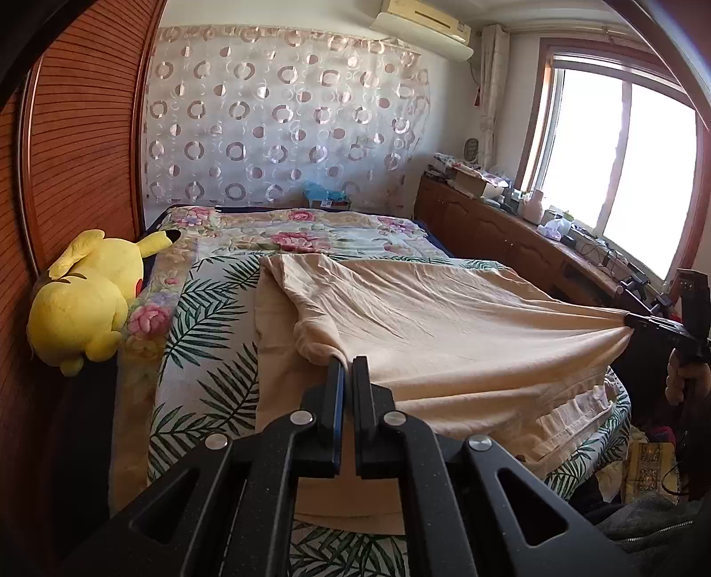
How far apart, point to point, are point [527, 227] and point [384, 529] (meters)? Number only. 1.67
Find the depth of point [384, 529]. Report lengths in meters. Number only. 0.13
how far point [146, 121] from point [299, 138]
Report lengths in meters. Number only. 1.18
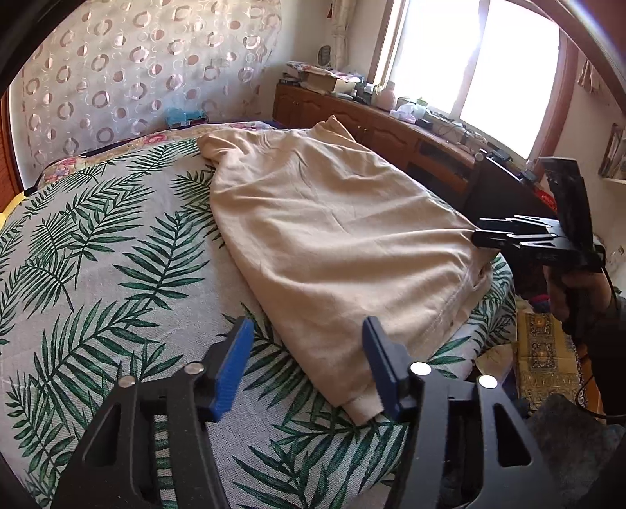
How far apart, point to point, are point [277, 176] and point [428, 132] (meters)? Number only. 1.38
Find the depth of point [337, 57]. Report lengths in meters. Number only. 1.49
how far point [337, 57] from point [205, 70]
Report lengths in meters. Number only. 1.09
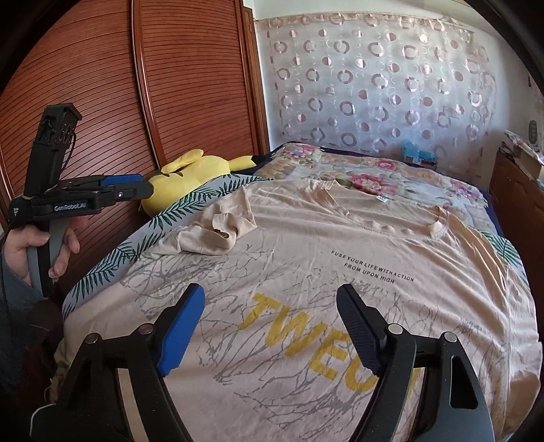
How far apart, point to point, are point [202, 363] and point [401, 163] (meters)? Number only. 1.39
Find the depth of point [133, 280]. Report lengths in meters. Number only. 0.23
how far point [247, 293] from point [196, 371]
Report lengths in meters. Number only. 0.09
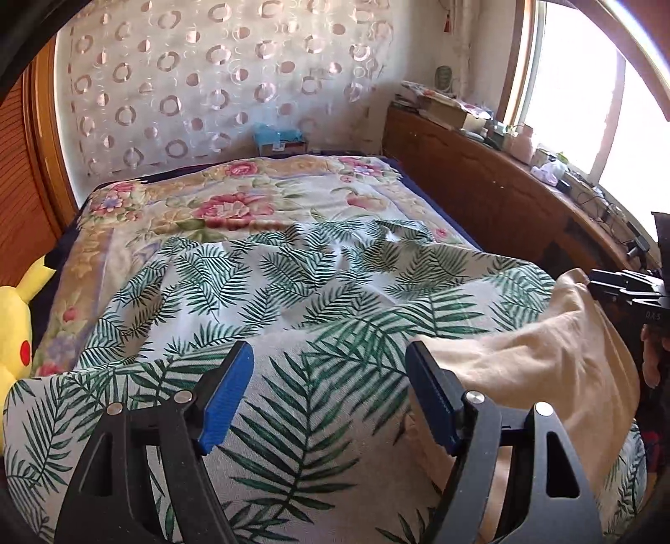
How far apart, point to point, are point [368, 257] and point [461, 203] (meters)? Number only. 1.03
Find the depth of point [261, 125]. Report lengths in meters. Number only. 1.42
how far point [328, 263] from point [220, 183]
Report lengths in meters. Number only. 0.61
